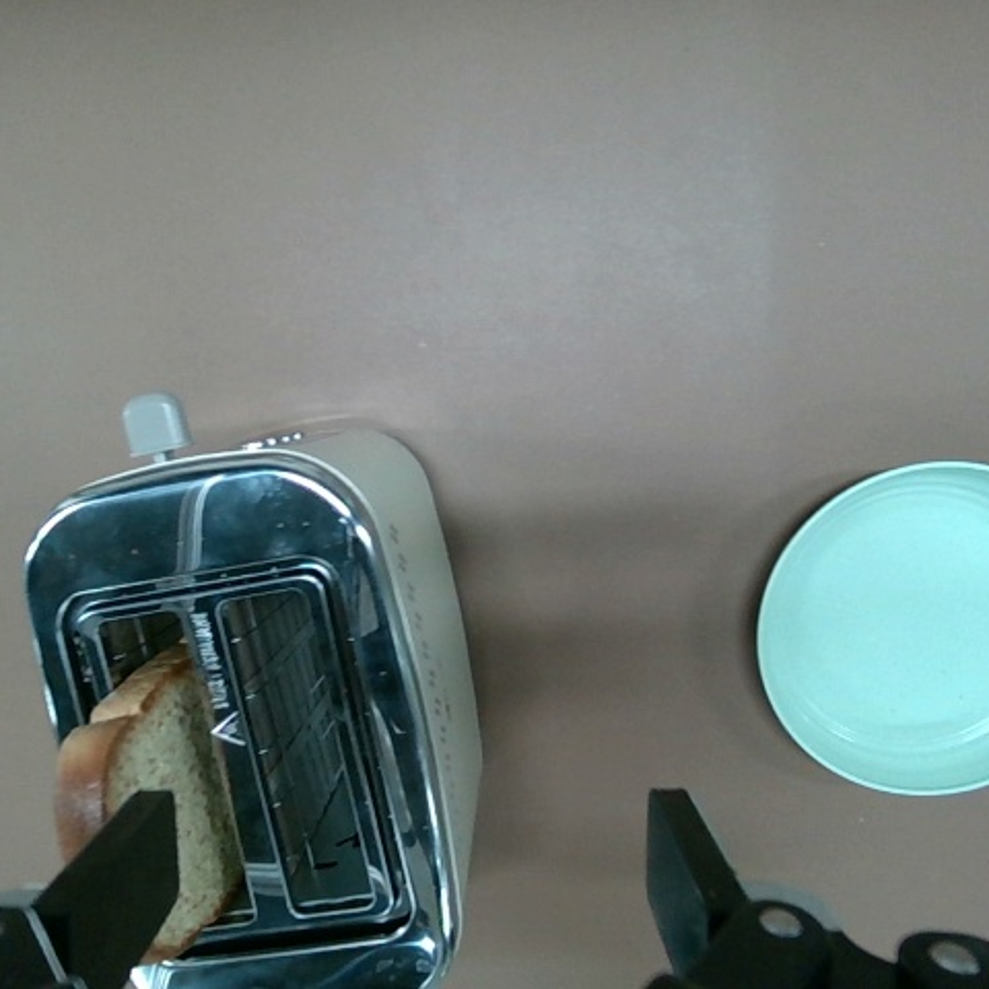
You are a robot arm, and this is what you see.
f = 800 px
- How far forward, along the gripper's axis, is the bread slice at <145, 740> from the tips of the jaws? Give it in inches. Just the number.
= 5.4
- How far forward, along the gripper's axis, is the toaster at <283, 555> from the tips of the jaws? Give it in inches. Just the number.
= 5.7
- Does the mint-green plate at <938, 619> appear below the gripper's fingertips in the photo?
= no
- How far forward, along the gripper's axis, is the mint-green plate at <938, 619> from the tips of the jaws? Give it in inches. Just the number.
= 12.0
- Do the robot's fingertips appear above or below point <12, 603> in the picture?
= below
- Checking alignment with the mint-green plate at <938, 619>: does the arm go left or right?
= right
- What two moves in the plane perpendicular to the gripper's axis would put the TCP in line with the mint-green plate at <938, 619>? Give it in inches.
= 11.4 to the right, 1.3 down
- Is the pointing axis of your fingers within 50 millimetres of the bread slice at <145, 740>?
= no
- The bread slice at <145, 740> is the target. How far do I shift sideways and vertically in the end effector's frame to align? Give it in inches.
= 4.5 to the left, 1.6 down
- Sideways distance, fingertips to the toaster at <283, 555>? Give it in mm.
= 60 to the left
